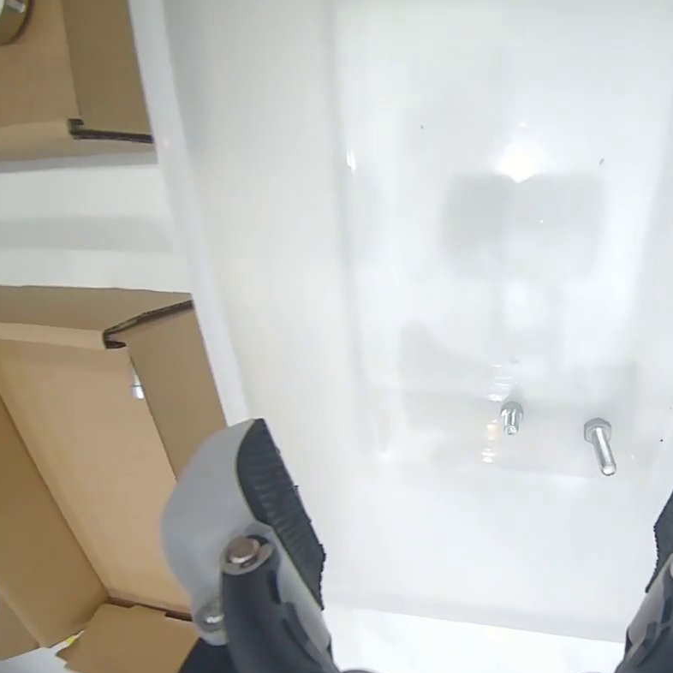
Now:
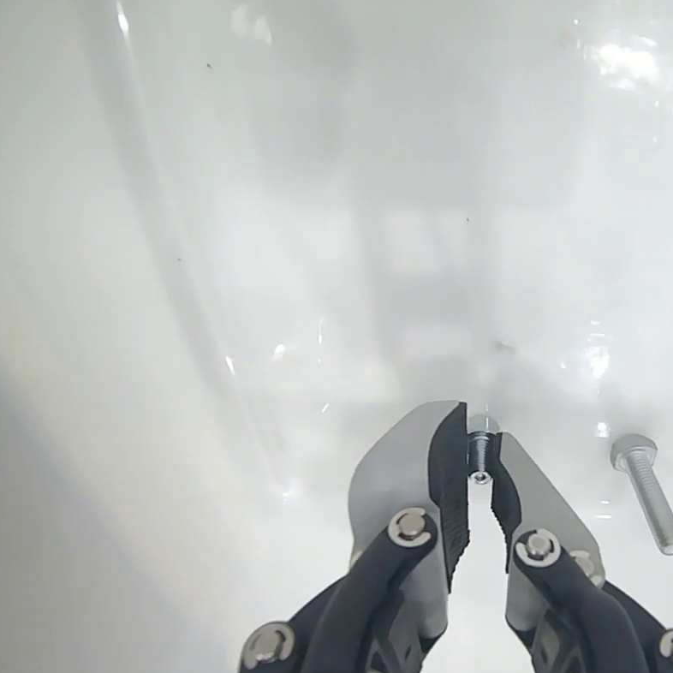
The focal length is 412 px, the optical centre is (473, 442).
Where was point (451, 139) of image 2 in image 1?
[486, 261]
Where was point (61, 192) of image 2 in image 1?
[308, 280]
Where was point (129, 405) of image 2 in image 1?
[308, 392]
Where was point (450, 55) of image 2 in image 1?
[486, 229]
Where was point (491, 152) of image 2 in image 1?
[504, 266]
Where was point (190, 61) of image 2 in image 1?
[379, 230]
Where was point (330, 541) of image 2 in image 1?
[404, 497]
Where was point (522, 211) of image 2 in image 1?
[520, 291]
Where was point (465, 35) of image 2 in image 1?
[492, 221]
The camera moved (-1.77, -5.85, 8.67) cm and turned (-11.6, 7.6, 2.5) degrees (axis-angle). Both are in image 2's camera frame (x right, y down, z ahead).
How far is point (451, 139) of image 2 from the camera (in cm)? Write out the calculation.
In image 1: (486, 261)
Lens distortion: too large to triangulate
Depth by eye ≈ 8.3 cm
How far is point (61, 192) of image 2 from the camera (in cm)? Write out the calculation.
In image 1: (308, 280)
Lens distortion: too large to triangulate
Depth by eye ≈ 8.6 cm
